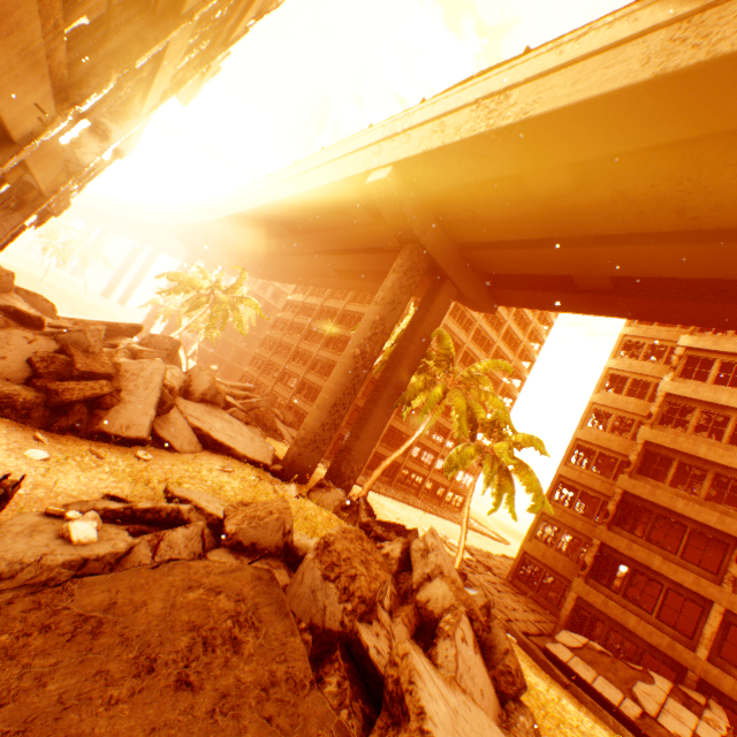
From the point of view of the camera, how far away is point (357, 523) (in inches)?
545

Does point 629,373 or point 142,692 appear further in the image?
point 629,373

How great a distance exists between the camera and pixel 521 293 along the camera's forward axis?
21.2 meters

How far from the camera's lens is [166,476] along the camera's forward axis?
10766 mm

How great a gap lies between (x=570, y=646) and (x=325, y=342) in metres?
33.0

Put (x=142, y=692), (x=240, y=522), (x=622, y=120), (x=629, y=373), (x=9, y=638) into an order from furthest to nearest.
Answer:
(x=629, y=373), (x=622, y=120), (x=240, y=522), (x=9, y=638), (x=142, y=692)

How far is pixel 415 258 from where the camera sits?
1911 centimetres

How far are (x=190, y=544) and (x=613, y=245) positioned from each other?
17.2 metres

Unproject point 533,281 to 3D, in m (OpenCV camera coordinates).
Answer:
(9.26, -4.87, 20.64)

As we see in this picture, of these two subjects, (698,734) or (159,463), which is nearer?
(159,463)

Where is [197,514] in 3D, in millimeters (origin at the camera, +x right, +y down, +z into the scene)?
(-3627, 3090, 7816)

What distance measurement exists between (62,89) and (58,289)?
206 ft

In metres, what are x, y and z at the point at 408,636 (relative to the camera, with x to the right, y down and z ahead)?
(0.73, 4.90, 6.74)

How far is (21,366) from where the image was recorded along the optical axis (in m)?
10.1

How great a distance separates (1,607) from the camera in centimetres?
305

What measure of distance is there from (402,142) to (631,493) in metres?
21.2

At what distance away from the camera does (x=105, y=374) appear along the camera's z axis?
37.5 feet

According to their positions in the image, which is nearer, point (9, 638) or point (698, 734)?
point (9, 638)

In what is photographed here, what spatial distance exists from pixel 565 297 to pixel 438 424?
81.3ft

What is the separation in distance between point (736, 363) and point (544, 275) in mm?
10893

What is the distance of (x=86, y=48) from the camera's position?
4.79m

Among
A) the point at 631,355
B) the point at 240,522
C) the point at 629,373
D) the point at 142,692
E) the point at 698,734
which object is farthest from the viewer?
the point at 631,355

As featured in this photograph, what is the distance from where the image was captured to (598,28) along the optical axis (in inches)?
426
